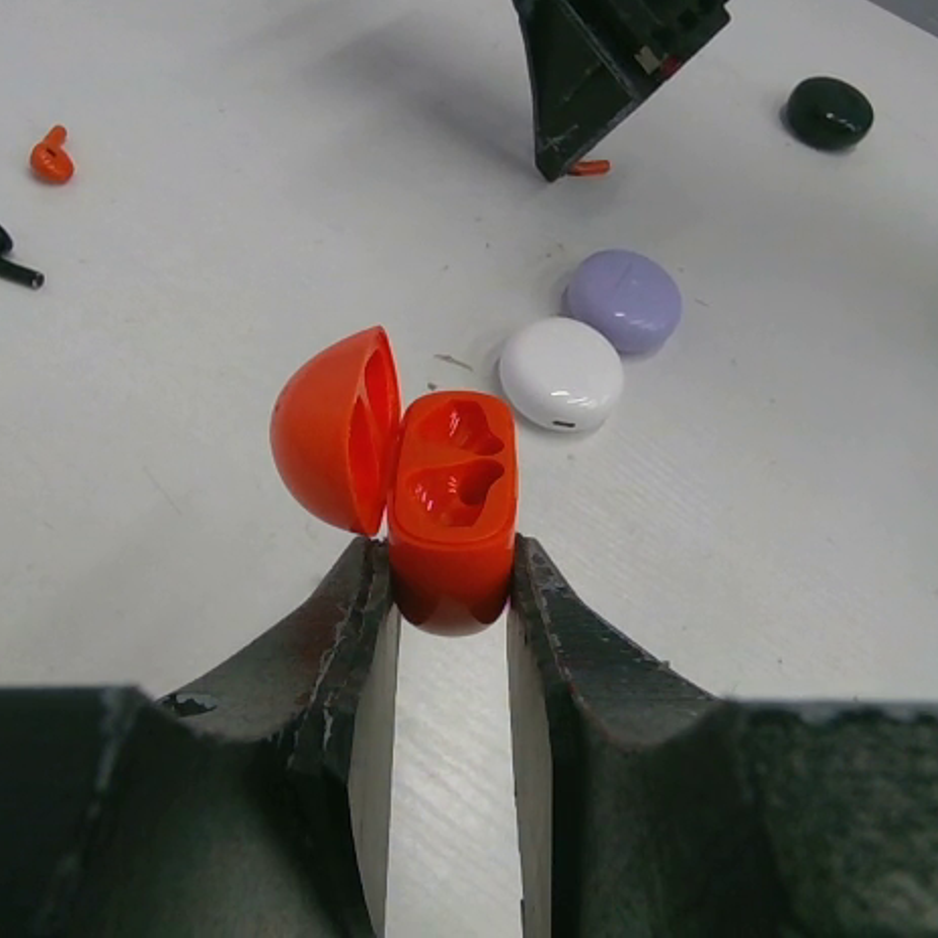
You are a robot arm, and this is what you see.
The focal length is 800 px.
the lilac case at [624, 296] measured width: 49 mm
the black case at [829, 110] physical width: 48 mm
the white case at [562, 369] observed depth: 303 mm
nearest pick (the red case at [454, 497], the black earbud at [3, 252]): the red case
